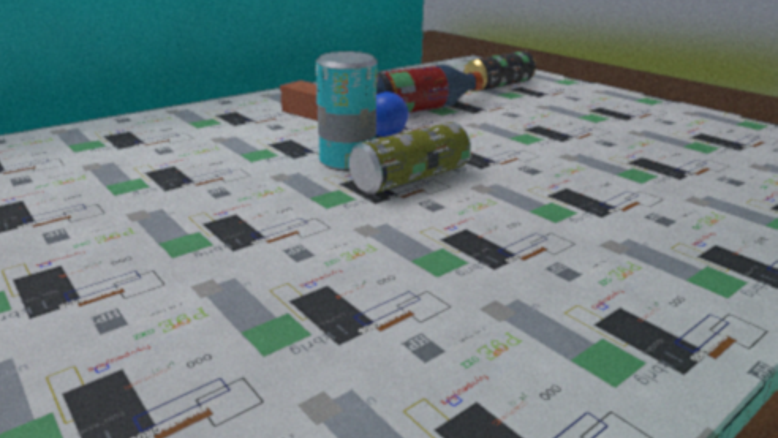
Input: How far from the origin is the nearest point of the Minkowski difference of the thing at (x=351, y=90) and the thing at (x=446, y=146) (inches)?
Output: 0.9 inches
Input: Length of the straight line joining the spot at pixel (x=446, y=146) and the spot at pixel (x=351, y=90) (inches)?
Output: 4.6 inches
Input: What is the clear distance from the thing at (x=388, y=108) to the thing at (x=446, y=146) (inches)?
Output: 3.0 inches
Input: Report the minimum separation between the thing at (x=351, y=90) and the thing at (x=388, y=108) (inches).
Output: 1.8 inches
